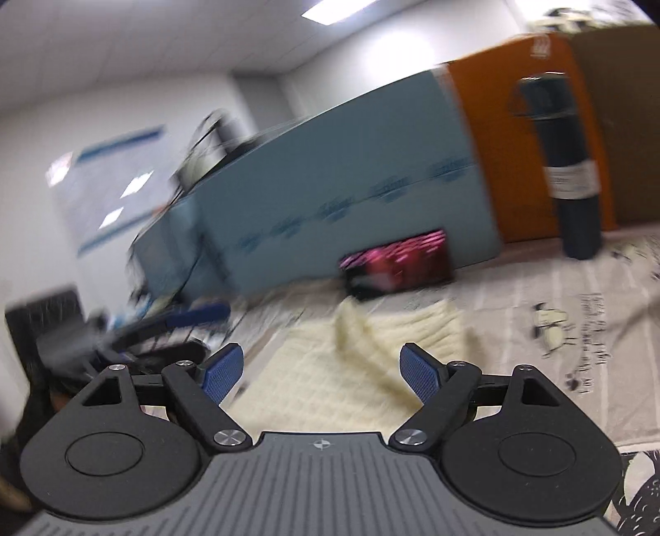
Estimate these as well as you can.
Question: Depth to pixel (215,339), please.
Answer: Approximately 0.54 meters.

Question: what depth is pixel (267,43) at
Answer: Approximately 2.74 meters.

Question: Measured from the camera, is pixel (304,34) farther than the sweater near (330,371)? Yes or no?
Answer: Yes.

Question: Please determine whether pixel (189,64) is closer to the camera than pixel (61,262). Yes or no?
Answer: No.

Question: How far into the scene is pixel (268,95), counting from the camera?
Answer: Approximately 3.64 meters.

